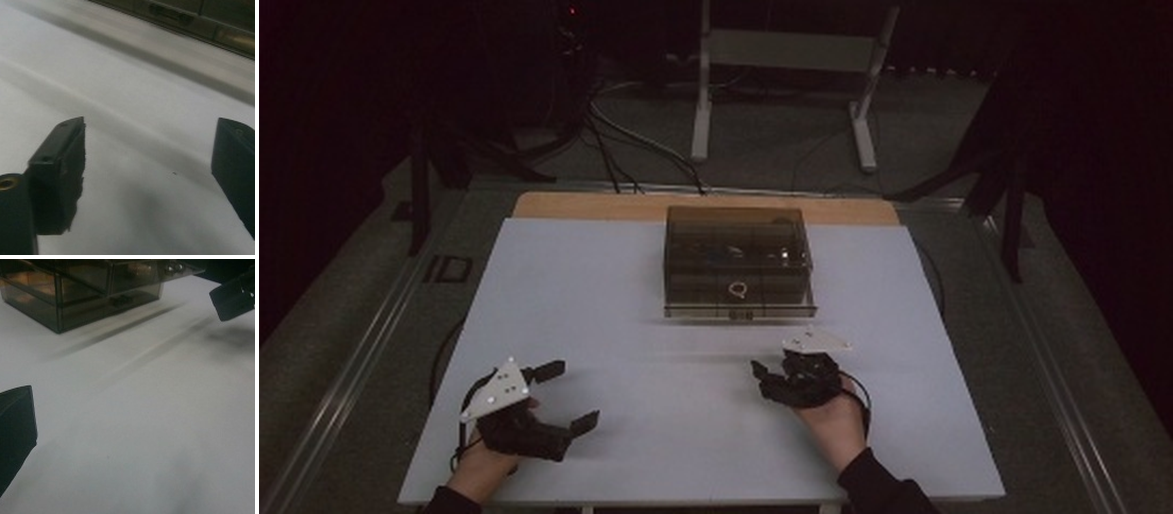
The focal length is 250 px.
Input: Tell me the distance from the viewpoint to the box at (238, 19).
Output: Approx. 17 cm
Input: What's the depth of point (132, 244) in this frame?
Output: Approx. 13 cm
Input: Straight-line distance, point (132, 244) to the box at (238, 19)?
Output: Approx. 16 cm
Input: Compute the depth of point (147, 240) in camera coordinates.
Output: Approx. 13 cm
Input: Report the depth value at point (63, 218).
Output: Approx. 7 cm
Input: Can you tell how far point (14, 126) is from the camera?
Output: Approx. 16 cm
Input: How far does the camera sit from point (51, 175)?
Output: Approx. 7 cm
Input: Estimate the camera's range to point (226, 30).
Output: Approx. 19 cm
